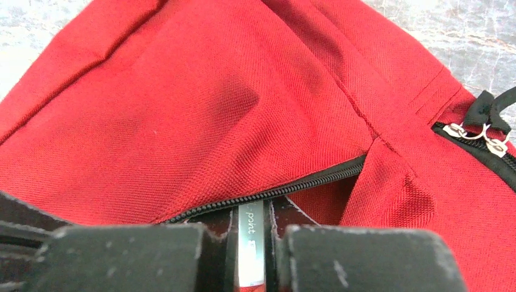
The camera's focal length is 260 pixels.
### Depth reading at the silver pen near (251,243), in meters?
0.102 m

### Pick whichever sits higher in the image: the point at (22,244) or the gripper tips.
the gripper tips

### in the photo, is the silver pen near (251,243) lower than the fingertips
yes

